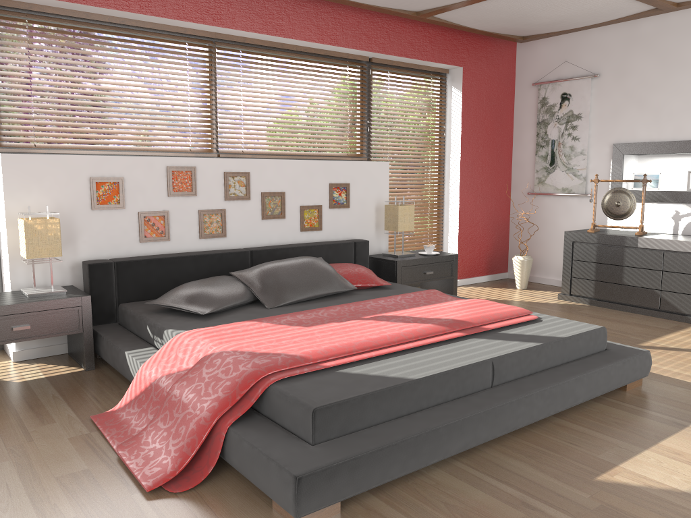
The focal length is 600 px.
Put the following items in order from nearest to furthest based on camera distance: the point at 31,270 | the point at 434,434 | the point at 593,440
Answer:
the point at 434,434 < the point at 593,440 < the point at 31,270

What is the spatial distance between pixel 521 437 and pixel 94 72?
11.1 ft

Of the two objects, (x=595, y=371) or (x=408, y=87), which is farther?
(x=408, y=87)

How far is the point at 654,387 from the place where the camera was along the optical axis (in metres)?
3.08

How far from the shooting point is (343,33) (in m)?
4.78

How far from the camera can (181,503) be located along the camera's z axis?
1984mm

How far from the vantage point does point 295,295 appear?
362 cm

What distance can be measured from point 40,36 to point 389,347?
287 cm

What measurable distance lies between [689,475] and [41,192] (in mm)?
3502

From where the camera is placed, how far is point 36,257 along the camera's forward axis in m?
3.24

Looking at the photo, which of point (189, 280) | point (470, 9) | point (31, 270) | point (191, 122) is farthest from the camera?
point (470, 9)

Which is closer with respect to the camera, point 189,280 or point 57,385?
point 57,385

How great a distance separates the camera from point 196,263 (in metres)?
3.93

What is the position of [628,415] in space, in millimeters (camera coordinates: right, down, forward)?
(1290, 712, 2727)

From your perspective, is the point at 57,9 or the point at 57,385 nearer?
the point at 57,385

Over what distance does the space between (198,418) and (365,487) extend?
67 centimetres

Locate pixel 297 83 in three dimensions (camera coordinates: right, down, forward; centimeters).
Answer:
(-38, -140, 477)

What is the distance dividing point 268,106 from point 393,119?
135 centimetres

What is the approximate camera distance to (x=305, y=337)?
2680 mm

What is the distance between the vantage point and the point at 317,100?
4.93m

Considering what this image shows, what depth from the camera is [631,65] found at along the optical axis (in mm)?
5185

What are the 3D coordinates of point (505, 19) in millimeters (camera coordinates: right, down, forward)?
(1292, -1928, 4823)

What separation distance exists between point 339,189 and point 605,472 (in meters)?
3.09
